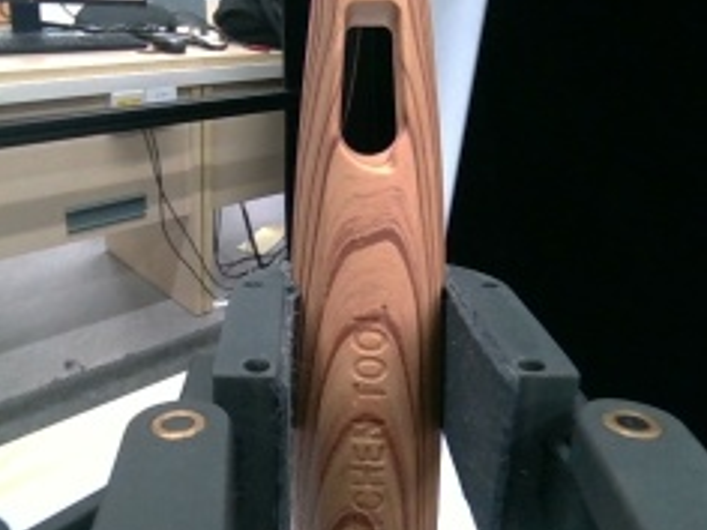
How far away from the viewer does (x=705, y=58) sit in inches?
42.53

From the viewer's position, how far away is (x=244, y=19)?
74.60 inches

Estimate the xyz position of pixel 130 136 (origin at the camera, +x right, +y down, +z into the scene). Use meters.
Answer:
(-0.557, -0.321, 1.586)

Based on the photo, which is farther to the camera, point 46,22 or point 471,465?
point 46,22

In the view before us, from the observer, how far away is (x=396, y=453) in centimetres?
9.7

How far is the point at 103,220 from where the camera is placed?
5.283ft

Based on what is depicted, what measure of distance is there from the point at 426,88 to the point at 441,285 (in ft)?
0.096

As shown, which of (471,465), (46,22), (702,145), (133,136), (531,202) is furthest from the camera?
(46,22)

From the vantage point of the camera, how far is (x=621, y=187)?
48.01 inches

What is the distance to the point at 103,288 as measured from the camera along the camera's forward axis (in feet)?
6.728

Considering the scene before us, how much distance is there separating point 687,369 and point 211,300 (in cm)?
127.5

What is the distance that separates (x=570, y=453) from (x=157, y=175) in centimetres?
170.5

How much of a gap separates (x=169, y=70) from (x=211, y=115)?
1.049 ft

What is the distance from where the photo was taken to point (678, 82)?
1.113 meters

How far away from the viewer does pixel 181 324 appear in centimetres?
190.7

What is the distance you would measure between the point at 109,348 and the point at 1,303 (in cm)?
43.3

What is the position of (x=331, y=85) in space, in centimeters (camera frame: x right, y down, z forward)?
(-0.3, -2.6, 9.5)

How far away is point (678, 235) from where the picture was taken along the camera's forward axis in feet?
3.846

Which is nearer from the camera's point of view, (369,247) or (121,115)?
(369,247)

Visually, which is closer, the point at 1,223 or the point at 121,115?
the point at 121,115

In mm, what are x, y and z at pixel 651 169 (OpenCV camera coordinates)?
(511, -165, 1175)

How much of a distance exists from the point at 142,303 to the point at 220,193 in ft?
1.500

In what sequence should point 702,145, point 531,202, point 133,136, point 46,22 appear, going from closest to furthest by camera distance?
point 702,145 < point 531,202 < point 133,136 < point 46,22
